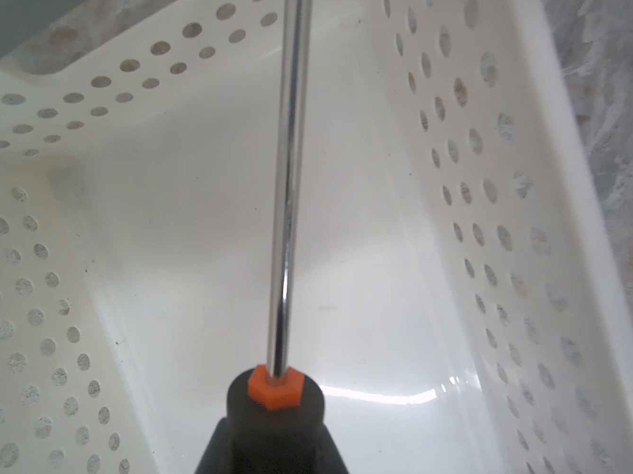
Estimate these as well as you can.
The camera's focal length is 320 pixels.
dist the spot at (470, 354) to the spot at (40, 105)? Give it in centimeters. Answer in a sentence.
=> In the real scene, the spot at (470, 354) and the spot at (40, 105) are separated by 21.7 centimeters, point to point.
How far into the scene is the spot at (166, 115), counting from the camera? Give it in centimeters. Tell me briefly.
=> The depth of the spot at (166, 115) is 15.4 centimeters.
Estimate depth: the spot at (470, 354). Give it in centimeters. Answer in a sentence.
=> The spot at (470, 354) has a depth from the camera of 16.8 centimeters.
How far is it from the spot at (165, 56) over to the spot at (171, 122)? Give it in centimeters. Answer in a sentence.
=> The 3D distance between the spot at (165, 56) and the spot at (171, 122) comes to 3.8 centimeters.
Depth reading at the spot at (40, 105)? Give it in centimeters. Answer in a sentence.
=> The camera is separated from the spot at (40, 105) by 11.3 centimeters.
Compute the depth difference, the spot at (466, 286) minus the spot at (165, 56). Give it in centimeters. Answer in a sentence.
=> The spot at (466, 286) sits deeper in the scene than the spot at (165, 56), by 3.4 centimeters.
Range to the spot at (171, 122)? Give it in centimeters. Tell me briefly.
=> The depth of the spot at (171, 122) is 15.4 centimeters.
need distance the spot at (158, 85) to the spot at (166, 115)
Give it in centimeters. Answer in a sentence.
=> The distance separating the spot at (158, 85) and the spot at (166, 115) is roughly 2.0 centimeters.
